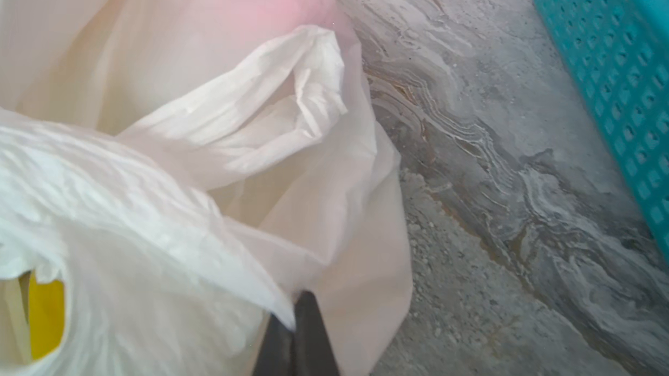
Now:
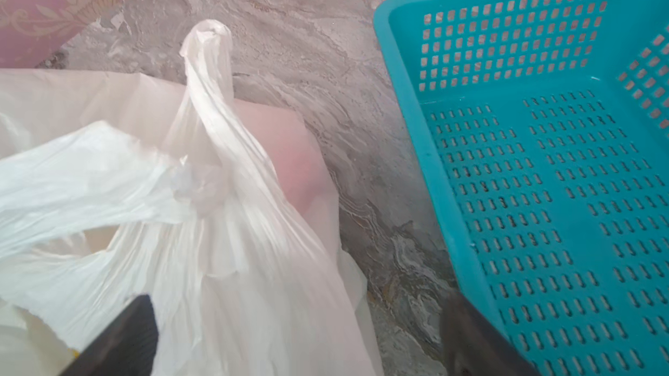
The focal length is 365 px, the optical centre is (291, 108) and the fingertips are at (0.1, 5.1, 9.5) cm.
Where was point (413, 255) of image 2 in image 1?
[558, 198]
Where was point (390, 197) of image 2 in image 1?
[513, 115]
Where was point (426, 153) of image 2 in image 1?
out of view
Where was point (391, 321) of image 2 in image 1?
[527, 291]
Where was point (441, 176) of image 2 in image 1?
out of view
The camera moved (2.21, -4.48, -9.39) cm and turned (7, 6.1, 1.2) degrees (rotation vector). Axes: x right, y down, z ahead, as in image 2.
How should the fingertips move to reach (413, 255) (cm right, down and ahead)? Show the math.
Same point in image 1: (558, 198)
Lens distortion: small
Without the rotation = (558, 198) rotated by (-7, -6.1, -1.2) degrees = (513, 234)
Shift in x = 513 − 413 = 100 px
Pixels from centre = 513 − 291 = 222 px
Depth = (focal length × move right − pixels from centre × move ahead) ÷ shift = (365 × 2.21 − 222 × (-9.39)) ÷ 100 = (806.65 − (-2084.58)) ÷ 100 = 2891.23 ÷ 100 = 28.9 cm
Right of the camera ≈ 9.7 cm
Down from the camera ≈ 10.9 cm
From the fingertips = (right, down, depth) − fingertips = (9.7, 10.9, 28.9) − (0.1, 5.1, 9.5) = (9.6, 5.8, 19.4) cm
Would closing now pinch that exact spot? no
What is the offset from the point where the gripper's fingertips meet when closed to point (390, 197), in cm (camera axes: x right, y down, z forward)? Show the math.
Same point in image 1: (513, 115)
Lens distortion: small
Without the rotation = (513, 115) rotated by (-7, -6.1, -1.2) degrees = (465, 154)
Shift in x = 465 − 390 = 75 px
Pixels from centre = 465 − 291 = 174 px
Depth = (focal length × move right − pixels from centre × move ahead) ÷ shift = (365 × 2.21 − 174 × (-9.39)) ÷ 75 = (806.65 − (-1633.86)) ÷ 75 = 2440.51 ÷ 75 = 32.5 cm
Right of the camera ≈ 8.8 cm
Down from the camera ≈ 7.4 cm
From the fingertips = (right, down, depth) − fingertips = (8.8, 7.4, 32.5) − (0.1, 5.1, 9.5) = (8.7, 2.3, 23.0) cm
Would closing now pinch that exact spot? no
